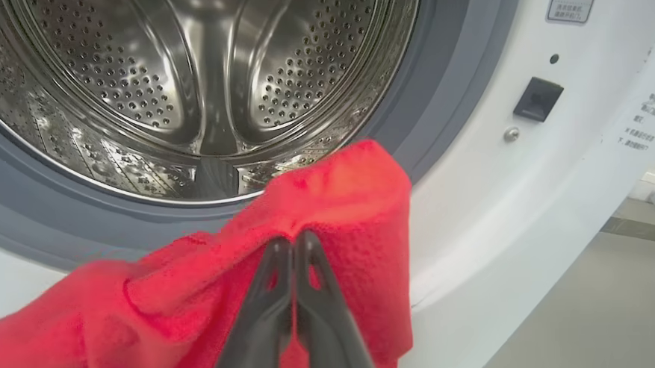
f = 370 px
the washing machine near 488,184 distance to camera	24.0 centimetres.
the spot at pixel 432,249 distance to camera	25.8 centimetres.
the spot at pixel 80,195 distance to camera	24.9 centimetres.
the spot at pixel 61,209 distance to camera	22.1 centimetres.
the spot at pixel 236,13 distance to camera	49.7 centimetres.
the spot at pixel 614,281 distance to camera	110.6 centimetres.
